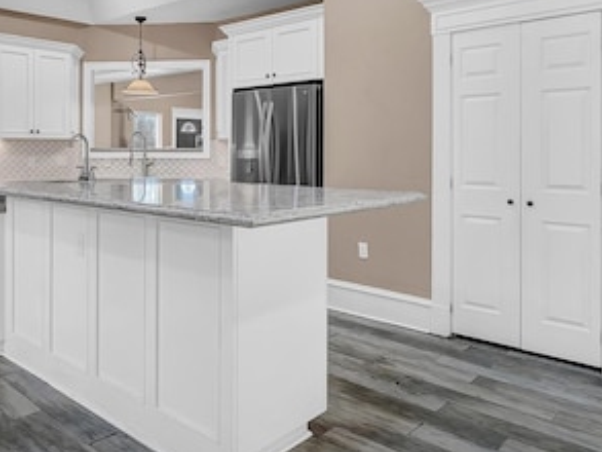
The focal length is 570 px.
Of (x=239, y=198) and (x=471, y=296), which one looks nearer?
(x=239, y=198)

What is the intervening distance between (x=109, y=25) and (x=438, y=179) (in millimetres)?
4262

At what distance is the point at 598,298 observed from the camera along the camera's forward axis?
364 centimetres

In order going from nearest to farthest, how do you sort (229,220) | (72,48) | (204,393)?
1. (229,220)
2. (204,393)
3. (72,48)

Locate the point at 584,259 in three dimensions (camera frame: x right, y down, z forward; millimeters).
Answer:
(1563, 155, 3671)

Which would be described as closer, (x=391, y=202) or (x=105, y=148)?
(x=391, y=202)

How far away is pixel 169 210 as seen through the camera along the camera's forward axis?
200 centimetres

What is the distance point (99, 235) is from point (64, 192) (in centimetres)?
40

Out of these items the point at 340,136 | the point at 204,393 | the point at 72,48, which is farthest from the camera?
the point at 72,48

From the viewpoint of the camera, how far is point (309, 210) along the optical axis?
204 cm

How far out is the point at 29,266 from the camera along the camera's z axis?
119 inches

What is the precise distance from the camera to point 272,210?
1956 mm

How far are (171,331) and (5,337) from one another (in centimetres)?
155

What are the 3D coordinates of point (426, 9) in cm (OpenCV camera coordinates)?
(83, -150, 394)

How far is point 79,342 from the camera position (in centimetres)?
274

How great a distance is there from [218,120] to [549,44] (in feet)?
11.1

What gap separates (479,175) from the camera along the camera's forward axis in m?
3.93

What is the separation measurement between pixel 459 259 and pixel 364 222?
703 mm

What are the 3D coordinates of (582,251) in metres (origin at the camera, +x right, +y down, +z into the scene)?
(1.56, 0.11, 3.67)

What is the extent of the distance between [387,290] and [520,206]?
108 centimetres

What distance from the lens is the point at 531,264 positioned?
3831mm

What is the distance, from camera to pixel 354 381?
3.29 meters

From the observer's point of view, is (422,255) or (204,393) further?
(422,255)
